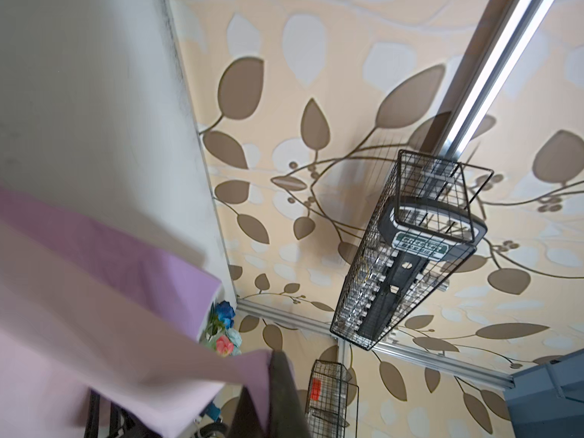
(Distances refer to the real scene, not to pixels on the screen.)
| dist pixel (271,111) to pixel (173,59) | 16 centimetres |
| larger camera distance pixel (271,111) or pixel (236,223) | Pixel (236,223) |
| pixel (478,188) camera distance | 45 centimetres |
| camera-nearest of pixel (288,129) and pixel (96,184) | Pixel (96,184) |
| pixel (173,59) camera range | 35 centimetres |
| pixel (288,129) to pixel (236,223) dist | 30 centimetres |
